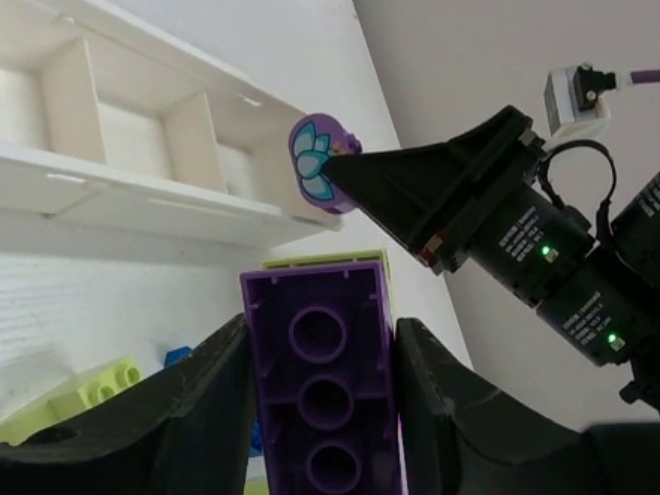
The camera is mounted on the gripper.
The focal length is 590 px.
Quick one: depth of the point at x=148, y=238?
350 mm

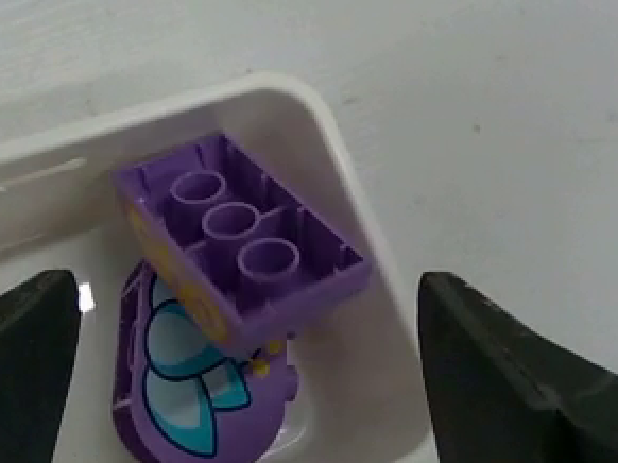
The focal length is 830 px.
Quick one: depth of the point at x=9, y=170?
176 mm

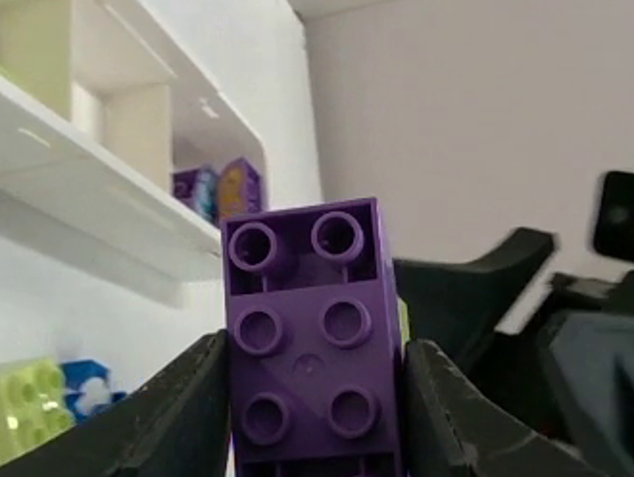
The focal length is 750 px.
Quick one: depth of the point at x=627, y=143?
834 mm

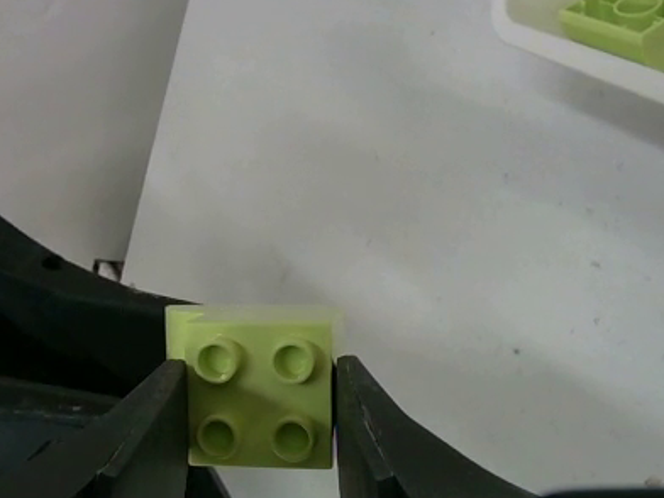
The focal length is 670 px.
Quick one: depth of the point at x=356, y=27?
394 mm

